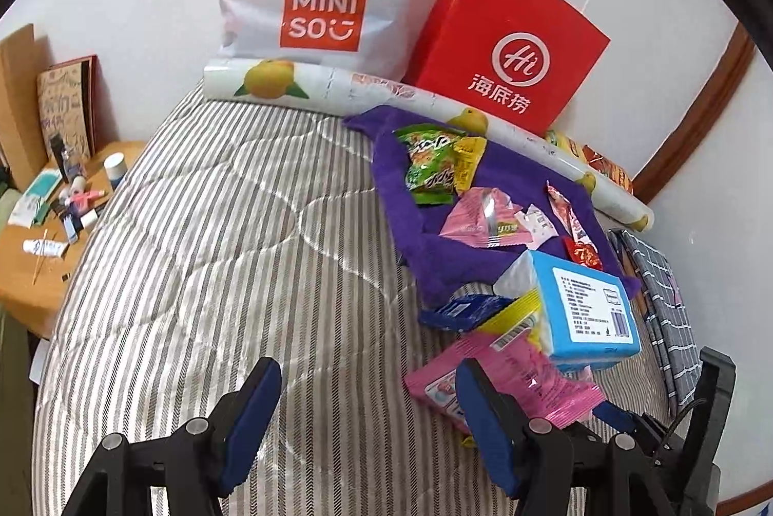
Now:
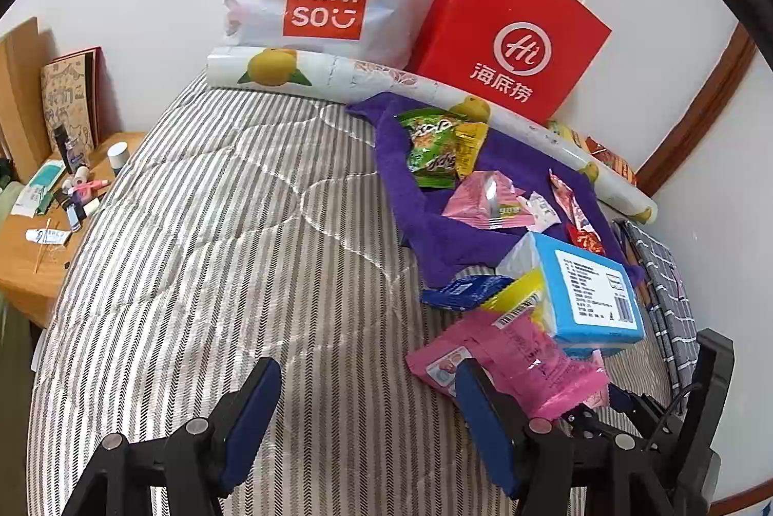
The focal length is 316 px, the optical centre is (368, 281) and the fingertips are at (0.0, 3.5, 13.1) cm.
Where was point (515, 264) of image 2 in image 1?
[512, 283]
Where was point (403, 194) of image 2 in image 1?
[401, 214]
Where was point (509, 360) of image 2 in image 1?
[506, 383]
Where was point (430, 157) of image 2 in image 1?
[429, 174]
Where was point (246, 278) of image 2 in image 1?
[246, 300]
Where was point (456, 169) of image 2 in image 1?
[454, 184]
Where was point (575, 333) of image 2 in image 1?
[571, 352]
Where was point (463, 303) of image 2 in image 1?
[461, 325]
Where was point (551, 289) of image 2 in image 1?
[548, 307]
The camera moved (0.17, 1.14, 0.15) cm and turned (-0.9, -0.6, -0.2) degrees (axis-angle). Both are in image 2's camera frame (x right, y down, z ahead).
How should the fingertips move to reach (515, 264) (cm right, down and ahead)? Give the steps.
Match in image 1: (512, 283)
Lens distortion: small
With the camera's turn undone = (512, 283) rotated by (0.9, 0.6, 0.2) degrees = (516, 279)
Parallax in y = 279 − 264 = 15 px
Pixels from centre = 279 − 281 = -2 px
Depth = (focal length × move down − pixels from centre × move ahead) ÷ parallax = (316 × 1.14 − (-2) × 0.15) ÷ 15 = (360.24 − (-0.3)) ÷ 15 = 360.54 ÷ 15 = 24.0 cm
Right of the camera ≈ 12.1 cm
Down from the camera ≈ -1.4 cm
Offset = (right, down, depth) − fingertips = (12.1, -1.4, 24.0) − (0.0, 3.5, 13.1) = (12.1, -4.9, 10.9) cm
Between the fingers? no
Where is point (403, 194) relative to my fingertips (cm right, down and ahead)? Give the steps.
Match in image 1: (401, 214)
Lens distortion: too large to triangulate
Depth by eye ≈ 22.7 cm
Right of the camera ≈ 2.6 cm
Down from the camera ≈ -6.4 cm
Offset = (right, down, depth) − fingertips = (2.6, -6.4, 22.7) − (0.0, 3.5, 13.1) = (2.6, -9.9, 9.6) cm
Between the fingers? no
